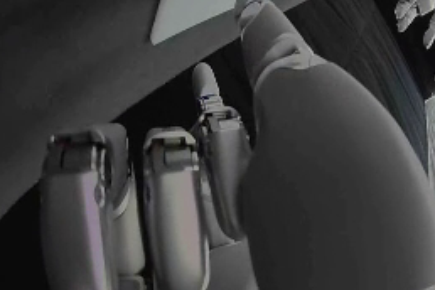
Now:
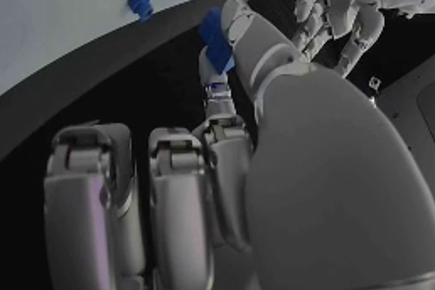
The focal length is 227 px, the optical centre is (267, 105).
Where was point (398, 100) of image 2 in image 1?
out of view
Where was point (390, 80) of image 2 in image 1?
out of view
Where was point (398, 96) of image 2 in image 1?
out of view
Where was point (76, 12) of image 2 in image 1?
out of view
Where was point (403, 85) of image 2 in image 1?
out of view
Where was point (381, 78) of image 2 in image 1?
out of view
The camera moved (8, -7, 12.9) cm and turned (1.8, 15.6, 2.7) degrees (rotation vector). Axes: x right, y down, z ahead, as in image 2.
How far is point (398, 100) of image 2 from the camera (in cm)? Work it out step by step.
Match in image 1: out of view, so can't triangulate
Estimated depth ≈ 260.2 cm
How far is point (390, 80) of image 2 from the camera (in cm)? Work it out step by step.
Match in image 1: out of view, so can't triangulate
Estimated depth ≈ 300.6 cm
